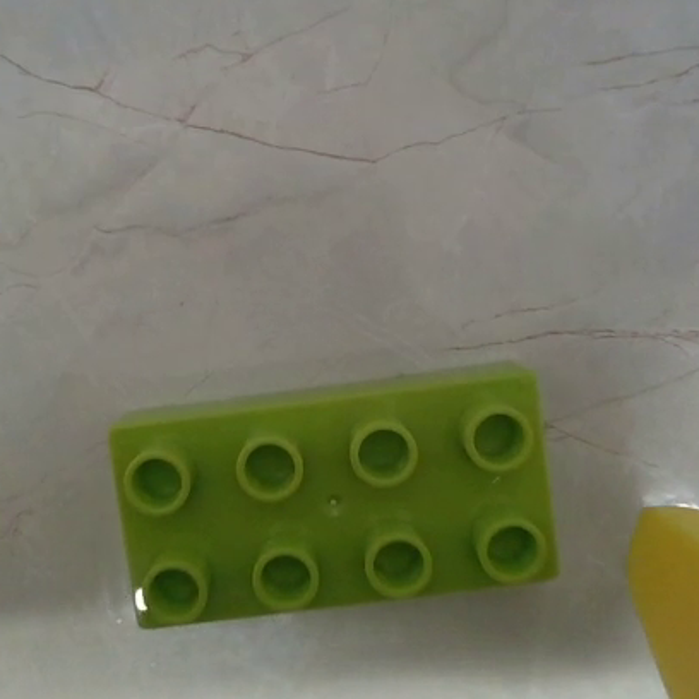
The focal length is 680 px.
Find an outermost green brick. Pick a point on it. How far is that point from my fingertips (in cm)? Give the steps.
Where the fingertips would meet: pixel (299, 544), depth ≈ 9.3 cm
Outermost green brick: pixel (396, 489), depth ≈ 9.7 cm
Forward = object depth − fingertip depth = 9.7 − 9.3 = 0.4 cm
Right of the fingertips ≈ 1.4 cm
Down from the fingertips ≈ -0.6 cm
Straight-line distance = √(forward² + right² + down²) = √(0.4² + 1.4² + (-0.6)²) = 1.6 cm
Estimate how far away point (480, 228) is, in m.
0.105
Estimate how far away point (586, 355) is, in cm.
10.5
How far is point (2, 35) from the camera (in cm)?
10.5
